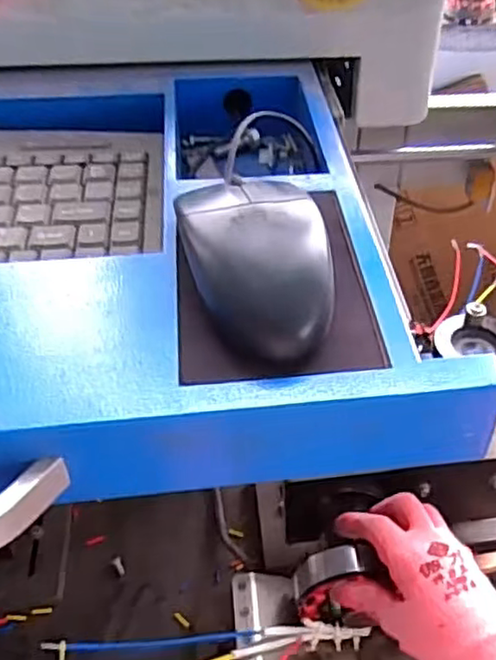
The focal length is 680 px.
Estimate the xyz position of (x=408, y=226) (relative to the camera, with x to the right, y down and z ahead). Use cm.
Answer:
(34.9, -22.5, 144.9)

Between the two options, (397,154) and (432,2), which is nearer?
(432,2)

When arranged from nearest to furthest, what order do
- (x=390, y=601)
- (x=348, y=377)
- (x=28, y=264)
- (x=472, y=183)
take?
(x=348, y=377)
(x=28, y=264)
(x=390, y=601)
(x=472, y=183)

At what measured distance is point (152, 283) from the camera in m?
0.337

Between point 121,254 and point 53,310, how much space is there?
45mm

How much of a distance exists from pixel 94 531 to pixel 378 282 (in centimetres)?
43.6

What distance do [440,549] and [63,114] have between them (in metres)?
0.365

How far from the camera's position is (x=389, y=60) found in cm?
46.8

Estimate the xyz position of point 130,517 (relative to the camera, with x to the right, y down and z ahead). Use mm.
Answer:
(-108, 174, 634)

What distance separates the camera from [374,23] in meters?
0.453

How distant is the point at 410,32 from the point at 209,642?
18.77 inches

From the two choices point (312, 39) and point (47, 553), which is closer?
point (312, 39)

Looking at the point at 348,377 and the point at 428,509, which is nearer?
the point at 348,377

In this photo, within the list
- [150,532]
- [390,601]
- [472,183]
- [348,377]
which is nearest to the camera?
[348,377]

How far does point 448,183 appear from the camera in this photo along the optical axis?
0.586 m

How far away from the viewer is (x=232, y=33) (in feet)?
1.473

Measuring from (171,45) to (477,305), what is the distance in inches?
10.84

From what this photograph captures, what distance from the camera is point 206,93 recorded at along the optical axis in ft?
1.502

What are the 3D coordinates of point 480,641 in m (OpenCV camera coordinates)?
(0.133, 0.178, 0.374)

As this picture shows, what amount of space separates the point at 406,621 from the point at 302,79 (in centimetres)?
35.6

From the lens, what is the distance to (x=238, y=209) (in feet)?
0.910

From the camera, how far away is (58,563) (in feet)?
1.966

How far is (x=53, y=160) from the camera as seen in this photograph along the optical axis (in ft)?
1.336
